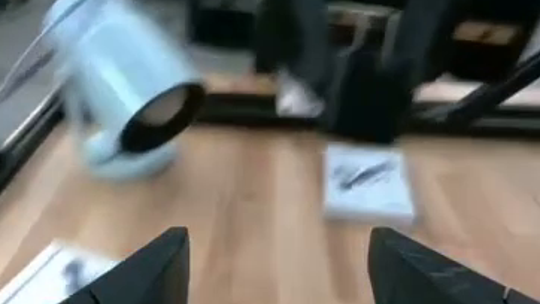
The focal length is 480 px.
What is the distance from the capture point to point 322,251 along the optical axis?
1.418 feet

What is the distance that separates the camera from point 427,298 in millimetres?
81

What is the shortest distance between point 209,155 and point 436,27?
0.362 metres

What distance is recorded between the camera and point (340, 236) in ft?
1.479

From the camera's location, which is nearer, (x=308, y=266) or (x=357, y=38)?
(x=357, y=38)

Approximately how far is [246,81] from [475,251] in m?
0.400

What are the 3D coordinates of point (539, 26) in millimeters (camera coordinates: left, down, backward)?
(-141, -66, -264)

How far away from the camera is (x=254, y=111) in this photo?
0.634 m

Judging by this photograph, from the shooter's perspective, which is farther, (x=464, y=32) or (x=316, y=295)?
(x=316, y=295)

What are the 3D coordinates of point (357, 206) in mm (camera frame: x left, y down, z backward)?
(-82, 52, -467)

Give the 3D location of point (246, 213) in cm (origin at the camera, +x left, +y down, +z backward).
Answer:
(2.3, 6.1, -47.2)

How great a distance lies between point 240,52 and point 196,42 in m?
0.027

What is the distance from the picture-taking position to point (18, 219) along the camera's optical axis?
439mm

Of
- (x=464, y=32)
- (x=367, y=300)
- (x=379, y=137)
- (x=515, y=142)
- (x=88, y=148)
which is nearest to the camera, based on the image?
(x=379, y=137)

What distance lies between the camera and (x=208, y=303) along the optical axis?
36.8cm

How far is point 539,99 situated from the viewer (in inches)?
28.10

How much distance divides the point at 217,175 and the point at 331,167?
0.409 feet

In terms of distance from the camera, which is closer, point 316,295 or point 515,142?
point 316,295

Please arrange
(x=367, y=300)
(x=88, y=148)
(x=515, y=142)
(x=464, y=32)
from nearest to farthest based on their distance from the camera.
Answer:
(x=464, y=32) < (x=367, y=300) < (x=88, y=148) < (x=515, y=142)

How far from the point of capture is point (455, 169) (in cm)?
57.3

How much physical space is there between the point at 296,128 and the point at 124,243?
0.948 ft

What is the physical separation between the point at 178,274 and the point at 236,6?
0.696 ft

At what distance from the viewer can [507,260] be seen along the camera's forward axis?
0.439 m
